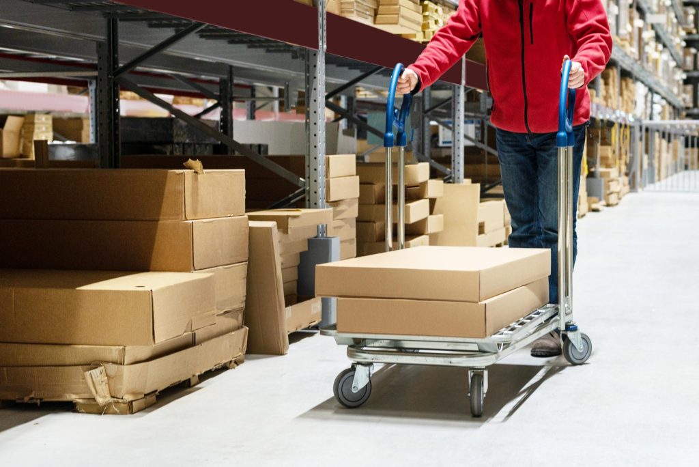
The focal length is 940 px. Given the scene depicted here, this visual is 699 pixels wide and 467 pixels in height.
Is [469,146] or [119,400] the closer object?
[119,400]

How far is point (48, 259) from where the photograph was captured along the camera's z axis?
3.50 metres

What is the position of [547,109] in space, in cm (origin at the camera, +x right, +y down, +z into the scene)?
(79, -49, 374)

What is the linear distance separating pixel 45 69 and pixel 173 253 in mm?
4512

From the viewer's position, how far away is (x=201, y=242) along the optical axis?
3.43 m

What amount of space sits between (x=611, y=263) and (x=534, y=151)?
3430 millimetres

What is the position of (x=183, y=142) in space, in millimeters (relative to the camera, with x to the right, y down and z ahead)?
(-1276, -703, 7223)

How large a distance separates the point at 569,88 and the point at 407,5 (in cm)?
263

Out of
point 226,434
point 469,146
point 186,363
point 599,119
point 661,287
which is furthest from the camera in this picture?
point 599,119

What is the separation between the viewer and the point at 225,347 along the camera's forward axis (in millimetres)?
3584

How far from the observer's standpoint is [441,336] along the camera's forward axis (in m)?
2.87

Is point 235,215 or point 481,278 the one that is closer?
point 481,278

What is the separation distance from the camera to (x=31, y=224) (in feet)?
11.6

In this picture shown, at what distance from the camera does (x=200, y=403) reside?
10.2 feet

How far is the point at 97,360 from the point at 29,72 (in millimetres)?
4646

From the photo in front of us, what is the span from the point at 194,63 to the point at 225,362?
430 centimetres

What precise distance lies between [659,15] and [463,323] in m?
20.9

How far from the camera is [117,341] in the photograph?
2941 mm

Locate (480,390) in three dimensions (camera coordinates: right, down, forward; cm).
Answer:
(40, 48, 288)

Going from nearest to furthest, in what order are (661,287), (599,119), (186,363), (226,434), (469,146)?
(226,434) → (186,363) → (661,287) → (469,146) → (599,119)

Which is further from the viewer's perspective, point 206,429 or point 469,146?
point 469,146

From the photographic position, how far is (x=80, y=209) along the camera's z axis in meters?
3.47

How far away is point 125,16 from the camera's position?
4402 millimetres
